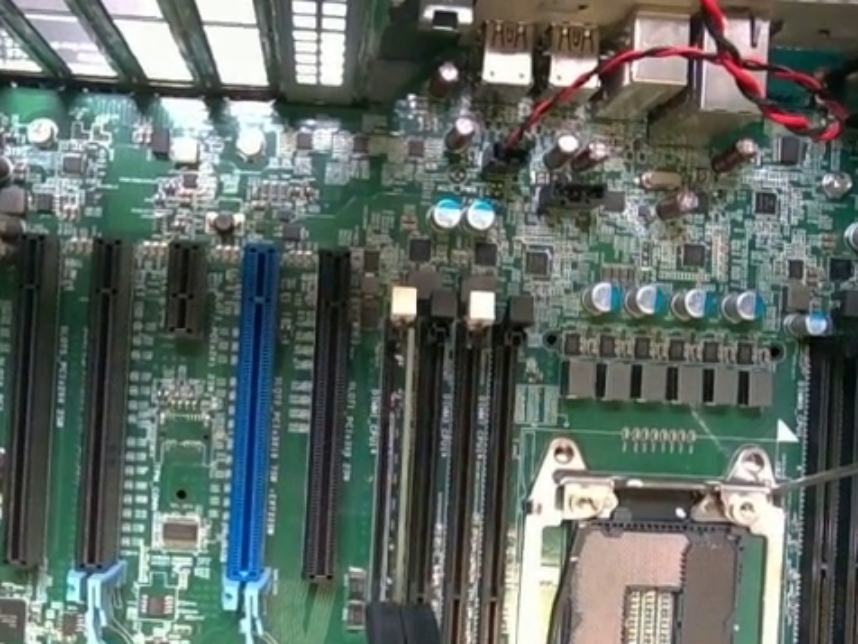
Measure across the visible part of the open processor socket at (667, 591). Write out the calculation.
True size ≈ 7.8 cm
Edge pixels: (519, 585), (781, 597)
Size in the image = sqrt((781 - 519)^2 + (597 - 585)^2) = 262 px
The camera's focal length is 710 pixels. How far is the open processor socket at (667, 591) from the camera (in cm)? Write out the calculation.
Distance from the camera = focal length * true size / size in the image = 710 * 7.8 / 262 = 21.1 cm
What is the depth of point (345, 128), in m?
0.203
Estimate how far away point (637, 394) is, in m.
0.198
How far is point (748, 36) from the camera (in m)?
0.176
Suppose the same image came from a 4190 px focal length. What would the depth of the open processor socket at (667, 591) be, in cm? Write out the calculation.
Distance from the camera = focal length * true size / size in the image = 4190 * 7.8 / 262 = 124.7 cm
